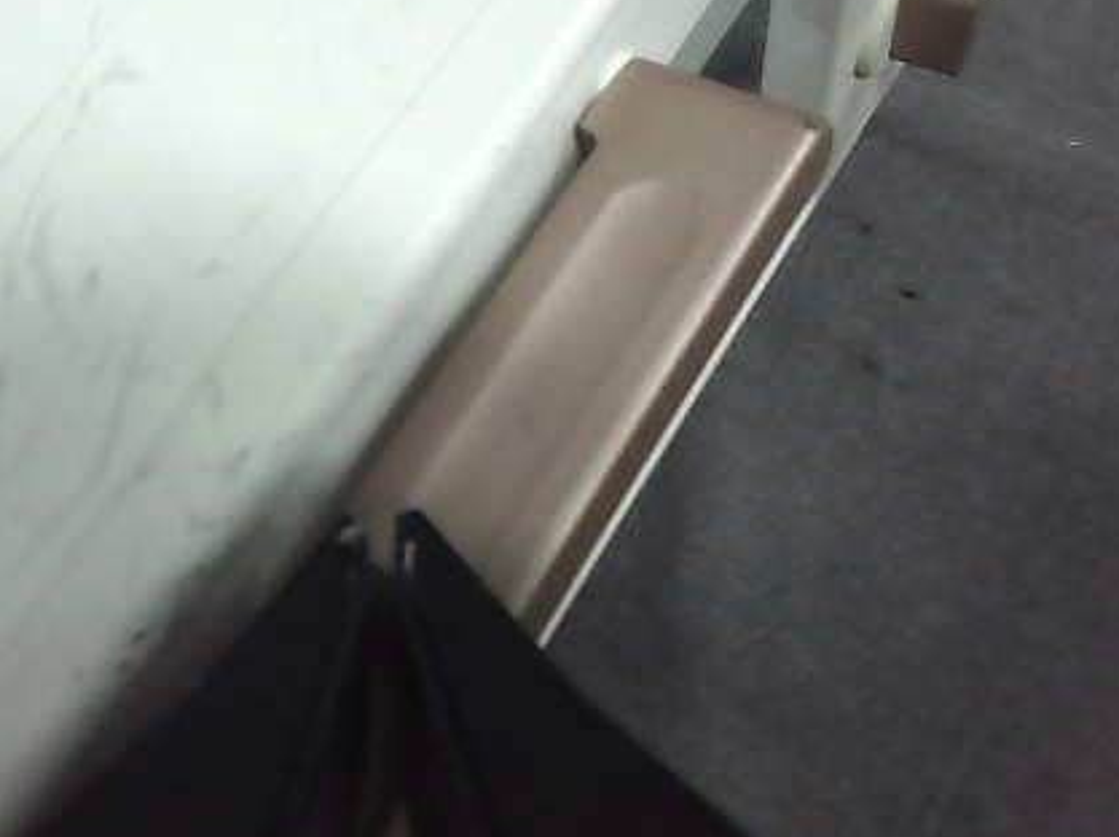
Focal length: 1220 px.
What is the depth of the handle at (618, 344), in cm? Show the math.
Real size ≈ 2.5 cm
Edge pixels: (505, 275), (693, 390)
Size in the image = √((693 - 505)² + (390 - 275)²) = 220 px
Depth = focal length · real size / size in the image = 1220 · 2.5 / 220 = 13.9 cm
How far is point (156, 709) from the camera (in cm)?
12.3
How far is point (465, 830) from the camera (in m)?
0.076
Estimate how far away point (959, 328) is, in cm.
32.9
